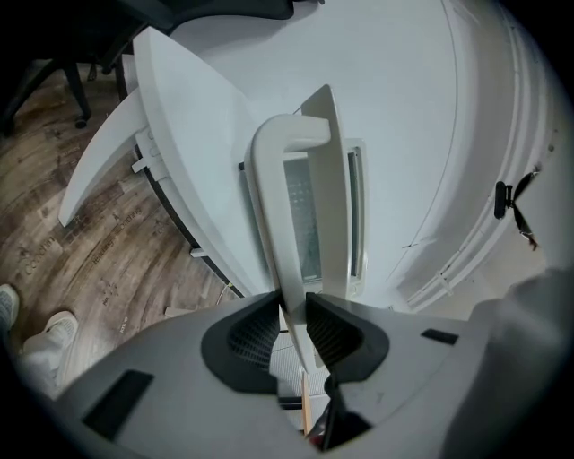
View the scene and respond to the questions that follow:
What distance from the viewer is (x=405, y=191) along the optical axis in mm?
816

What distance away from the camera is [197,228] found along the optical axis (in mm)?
161

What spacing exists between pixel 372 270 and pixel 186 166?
1.866m

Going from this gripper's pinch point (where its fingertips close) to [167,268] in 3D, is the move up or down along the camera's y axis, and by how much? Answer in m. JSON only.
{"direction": "down", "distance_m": 0.216}

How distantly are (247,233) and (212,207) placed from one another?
0.121 meters

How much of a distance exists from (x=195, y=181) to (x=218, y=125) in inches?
5.31

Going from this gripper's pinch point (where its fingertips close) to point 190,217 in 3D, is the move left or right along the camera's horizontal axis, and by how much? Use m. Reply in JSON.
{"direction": "left", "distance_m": 0.136}

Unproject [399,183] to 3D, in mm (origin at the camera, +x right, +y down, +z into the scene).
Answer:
(778, -310, 773)

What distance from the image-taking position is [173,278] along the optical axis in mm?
722

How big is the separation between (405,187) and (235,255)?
3.832 feet

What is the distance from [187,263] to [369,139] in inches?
57.74

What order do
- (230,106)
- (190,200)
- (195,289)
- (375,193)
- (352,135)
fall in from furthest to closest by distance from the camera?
(195,289) > (375,193) > (352,135) > (230,106) > (190,200)

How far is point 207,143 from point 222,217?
0.353 feet

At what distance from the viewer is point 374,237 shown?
43.00 inches

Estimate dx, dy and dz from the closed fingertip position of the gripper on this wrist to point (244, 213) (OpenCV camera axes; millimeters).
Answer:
(-99, -81, 159)

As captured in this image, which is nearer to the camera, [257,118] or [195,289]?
[257,118]

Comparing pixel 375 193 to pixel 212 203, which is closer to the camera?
pixel 212 203

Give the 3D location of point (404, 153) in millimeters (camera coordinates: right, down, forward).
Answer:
(727, -466, 639)

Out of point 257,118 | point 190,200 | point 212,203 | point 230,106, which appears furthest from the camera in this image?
point 257,118

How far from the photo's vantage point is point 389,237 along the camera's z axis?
112.0cm

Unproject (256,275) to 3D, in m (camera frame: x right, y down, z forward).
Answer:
(-0.070, 0.104, 0.275)

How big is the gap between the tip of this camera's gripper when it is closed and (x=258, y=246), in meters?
0.223

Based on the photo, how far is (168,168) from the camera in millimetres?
104

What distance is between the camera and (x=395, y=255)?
1.352 metres

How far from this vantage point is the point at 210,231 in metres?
0.163

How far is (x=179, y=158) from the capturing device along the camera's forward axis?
0.347 ft

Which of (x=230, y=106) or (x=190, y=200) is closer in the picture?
(x=190, y=200)
